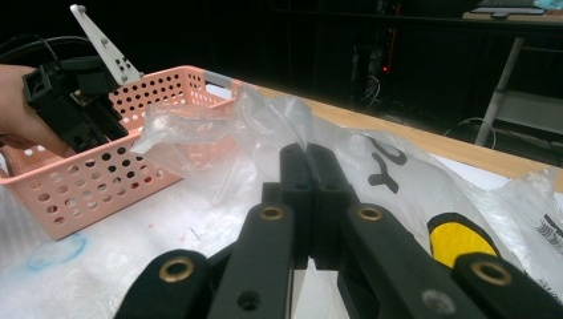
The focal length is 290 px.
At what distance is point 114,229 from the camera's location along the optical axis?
0.300 m

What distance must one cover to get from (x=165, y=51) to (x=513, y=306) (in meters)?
1.335

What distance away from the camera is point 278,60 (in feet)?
4.871

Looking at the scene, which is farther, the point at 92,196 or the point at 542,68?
the point at 542,68

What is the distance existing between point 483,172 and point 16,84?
51.0 centimetres

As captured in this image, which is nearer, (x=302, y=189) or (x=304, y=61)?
(x=302, y=189)

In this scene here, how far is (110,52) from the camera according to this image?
0.273m

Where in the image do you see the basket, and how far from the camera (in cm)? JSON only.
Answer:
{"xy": [100, 173], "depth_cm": 29.1}

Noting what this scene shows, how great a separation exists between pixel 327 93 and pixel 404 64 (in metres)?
0.546

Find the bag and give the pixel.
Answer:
(412, 180)

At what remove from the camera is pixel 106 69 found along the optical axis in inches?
10.80

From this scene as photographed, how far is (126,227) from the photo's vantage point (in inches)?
11.82

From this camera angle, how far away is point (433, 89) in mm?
1676

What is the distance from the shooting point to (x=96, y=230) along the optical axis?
0.980 ft

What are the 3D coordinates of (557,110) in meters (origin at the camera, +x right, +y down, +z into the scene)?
(1.192, -0.208, 1.240)

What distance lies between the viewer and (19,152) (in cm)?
38.7

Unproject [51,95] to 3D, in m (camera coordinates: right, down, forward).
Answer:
(-0.208, -0.058, 0.259)

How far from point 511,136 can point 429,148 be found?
1.674 metres

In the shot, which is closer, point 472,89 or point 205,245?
point 205,245
